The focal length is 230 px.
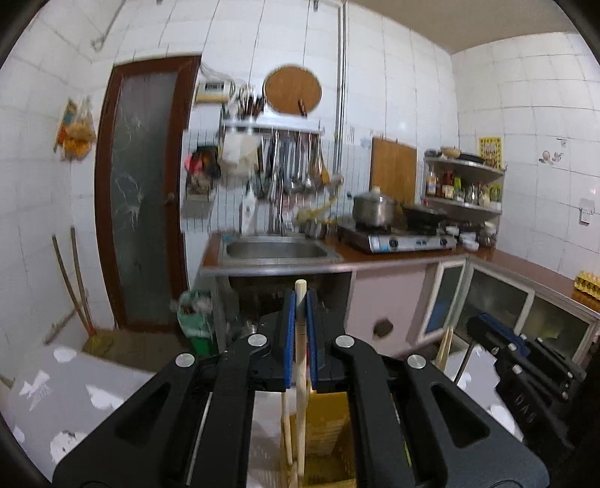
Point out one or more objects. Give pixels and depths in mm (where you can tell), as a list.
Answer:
- gas stove [398, 240]: 1072 mm
- steel sink [276, 250]: 1069 mm
- yellow wooden box [326, 420]: 164 mm
- egg tray [589, 283]
- brown door [143, 188]: 1126 mm
- grey patterned cloth [75, 394]

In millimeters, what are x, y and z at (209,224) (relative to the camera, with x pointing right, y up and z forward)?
(-530, 88, 1284)

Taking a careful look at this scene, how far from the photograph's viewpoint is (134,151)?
1053 mm

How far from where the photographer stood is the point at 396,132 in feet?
4.89

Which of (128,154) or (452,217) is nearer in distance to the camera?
(128,154)

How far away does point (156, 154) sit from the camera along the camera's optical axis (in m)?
1.10

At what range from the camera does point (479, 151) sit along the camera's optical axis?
150.3 centimetres

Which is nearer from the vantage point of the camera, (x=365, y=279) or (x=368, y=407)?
(x=368, y=407)

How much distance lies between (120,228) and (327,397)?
4.983ft

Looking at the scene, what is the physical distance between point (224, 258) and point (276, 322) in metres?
0.84

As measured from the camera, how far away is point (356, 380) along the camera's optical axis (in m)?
0.06

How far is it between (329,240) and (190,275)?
0.87 m

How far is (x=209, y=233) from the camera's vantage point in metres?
1.30

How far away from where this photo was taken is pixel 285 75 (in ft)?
3.81

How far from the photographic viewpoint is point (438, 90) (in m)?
1.52

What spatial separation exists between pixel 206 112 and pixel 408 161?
1.44m

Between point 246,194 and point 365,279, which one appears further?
point 246,194

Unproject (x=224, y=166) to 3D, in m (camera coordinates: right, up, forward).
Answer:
(-0.386, 0.375, 1.107)
